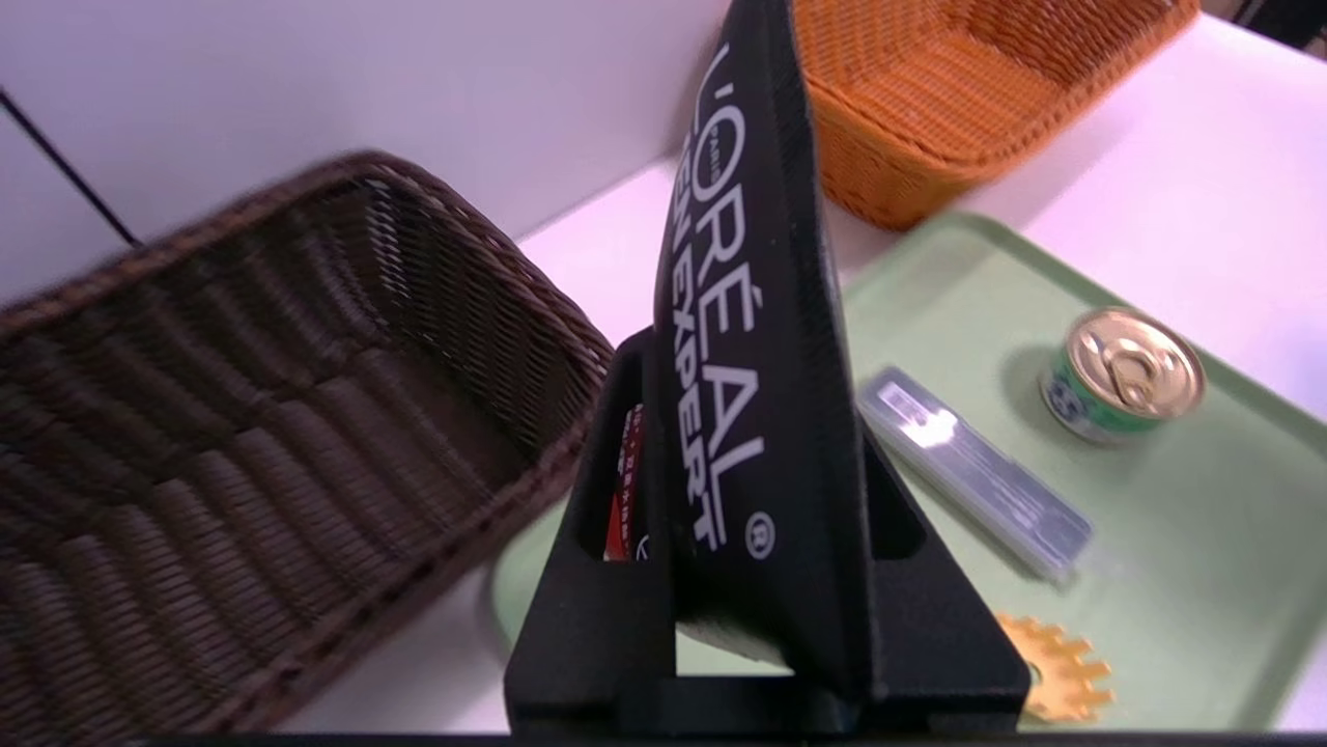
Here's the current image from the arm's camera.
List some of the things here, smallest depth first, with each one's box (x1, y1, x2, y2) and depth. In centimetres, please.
- yellow gear-shaped object: [997, 614, 1114, 722]; 27.4 cm
- green tray: [493, 214, 1327, 729]; 30.9 cm
- dark brown wicker basket: [0, 154, 611, 747]; 32.8 cm
- small tin can: [1041, 307, 1206, 444]; 33.3 cm
- orange wicker basket: [793, 0, 1199, 229]; 50.1 cm

